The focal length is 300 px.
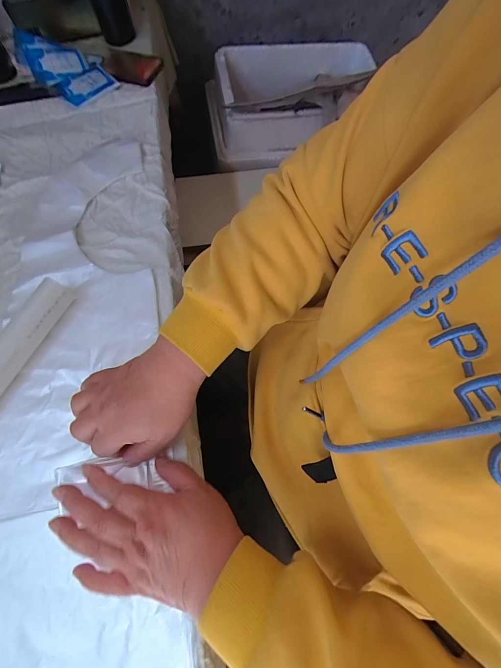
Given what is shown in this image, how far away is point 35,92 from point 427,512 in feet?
2.492

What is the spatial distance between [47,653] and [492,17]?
528 mm

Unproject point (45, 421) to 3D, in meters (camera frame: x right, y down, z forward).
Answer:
(-0.226, 0.097, 0.335)

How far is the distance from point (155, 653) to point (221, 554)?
4.44 inches

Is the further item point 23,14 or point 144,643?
point 23,14

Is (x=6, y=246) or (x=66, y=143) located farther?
(x=66, y=143)

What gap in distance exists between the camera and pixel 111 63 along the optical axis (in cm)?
53.7

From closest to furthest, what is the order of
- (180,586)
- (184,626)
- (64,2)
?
(180,586), (184,626), (64,2)

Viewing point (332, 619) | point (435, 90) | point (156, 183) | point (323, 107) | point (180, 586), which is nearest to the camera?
point (435, 90)

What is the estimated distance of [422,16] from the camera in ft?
2.774

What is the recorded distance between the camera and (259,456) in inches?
13.51

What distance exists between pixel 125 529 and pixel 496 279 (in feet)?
1.026

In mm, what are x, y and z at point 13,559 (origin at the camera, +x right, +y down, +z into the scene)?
(-227, 217, 288)

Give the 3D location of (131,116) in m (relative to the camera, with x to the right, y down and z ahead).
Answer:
(-0.195, -0.355, 0.504)

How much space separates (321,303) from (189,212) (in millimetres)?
599

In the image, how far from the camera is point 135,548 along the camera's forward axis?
0.250 metres

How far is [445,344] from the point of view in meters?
0.168

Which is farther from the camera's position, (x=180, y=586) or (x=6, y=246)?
(x=6, y=246)

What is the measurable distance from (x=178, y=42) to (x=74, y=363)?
811 mm

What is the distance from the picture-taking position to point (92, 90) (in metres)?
0.520

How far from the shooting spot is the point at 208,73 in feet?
2.726

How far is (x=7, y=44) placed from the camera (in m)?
0.516

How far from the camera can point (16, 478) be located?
1.027 feet
